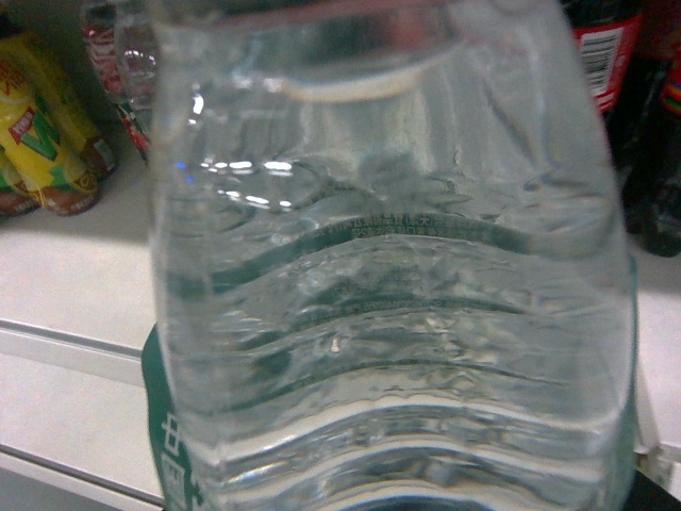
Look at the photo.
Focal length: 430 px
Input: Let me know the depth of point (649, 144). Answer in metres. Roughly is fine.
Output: 0.28 m
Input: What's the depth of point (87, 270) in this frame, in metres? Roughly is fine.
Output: 0.41 m
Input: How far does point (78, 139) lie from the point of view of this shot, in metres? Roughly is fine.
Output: 0.49 m
